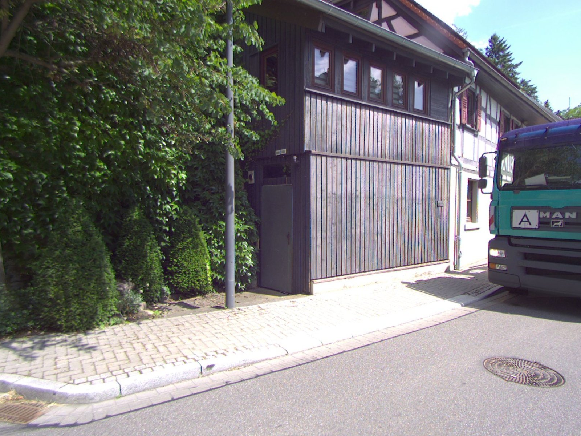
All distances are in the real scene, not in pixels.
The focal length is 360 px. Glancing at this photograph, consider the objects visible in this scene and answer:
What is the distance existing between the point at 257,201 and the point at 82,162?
3.16 metres

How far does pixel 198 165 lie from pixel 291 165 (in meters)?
1.93

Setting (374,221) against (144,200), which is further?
(374,221)

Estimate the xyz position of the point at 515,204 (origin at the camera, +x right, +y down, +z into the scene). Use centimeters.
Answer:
(406, -23, 640)

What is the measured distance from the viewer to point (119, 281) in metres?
5.54

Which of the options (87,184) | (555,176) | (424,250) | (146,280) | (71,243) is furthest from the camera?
(424,250)

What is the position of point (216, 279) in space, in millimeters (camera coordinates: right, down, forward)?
(-1379, 1116, 6740)

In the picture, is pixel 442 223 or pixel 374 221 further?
pixel 442 223

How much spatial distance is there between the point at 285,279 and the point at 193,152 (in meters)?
3.05

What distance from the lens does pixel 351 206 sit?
7.03 meters

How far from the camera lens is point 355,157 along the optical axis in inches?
276

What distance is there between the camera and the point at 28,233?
18.2ft

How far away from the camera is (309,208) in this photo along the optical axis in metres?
6.43

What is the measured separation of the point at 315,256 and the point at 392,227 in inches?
88.4

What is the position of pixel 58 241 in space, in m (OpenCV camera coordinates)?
(-2.83, 0.27, 4.42)

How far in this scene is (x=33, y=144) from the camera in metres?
5.55

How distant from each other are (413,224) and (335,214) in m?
2.50

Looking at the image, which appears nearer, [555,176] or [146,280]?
[146,280]

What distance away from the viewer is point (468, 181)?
10.4 m

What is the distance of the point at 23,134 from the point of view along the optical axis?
5630 millimetres

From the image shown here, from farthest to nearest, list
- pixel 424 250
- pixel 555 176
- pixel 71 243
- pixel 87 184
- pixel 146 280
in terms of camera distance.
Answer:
pixel 424 250 > pixel 555 176 > pixel 87 184 > pixel 146 280 > pixel 71 243

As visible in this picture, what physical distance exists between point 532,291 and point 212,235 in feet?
21.3

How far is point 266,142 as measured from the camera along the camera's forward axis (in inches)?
280
